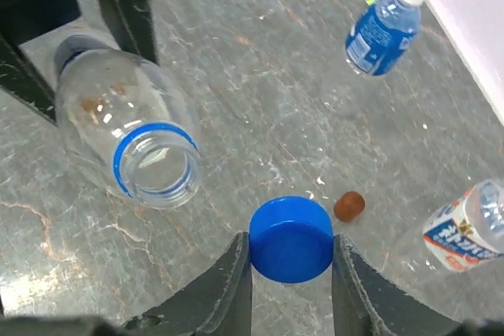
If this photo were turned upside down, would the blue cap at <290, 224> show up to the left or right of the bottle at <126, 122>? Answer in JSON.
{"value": "left"}
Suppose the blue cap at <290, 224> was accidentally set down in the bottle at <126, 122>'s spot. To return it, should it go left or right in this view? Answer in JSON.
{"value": "right"}
